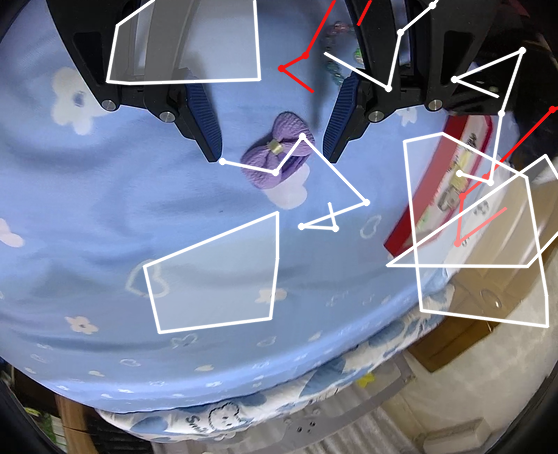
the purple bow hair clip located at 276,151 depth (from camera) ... 0.12 m
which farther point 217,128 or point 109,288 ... Point 109,288
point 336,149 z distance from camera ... 0.10 m
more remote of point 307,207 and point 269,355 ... Point 269,355
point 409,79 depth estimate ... 0.06 m
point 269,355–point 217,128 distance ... 0.43 m
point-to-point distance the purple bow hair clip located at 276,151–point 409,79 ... 0.08 m
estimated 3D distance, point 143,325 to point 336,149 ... 0.25 m
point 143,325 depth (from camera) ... 0.18 m
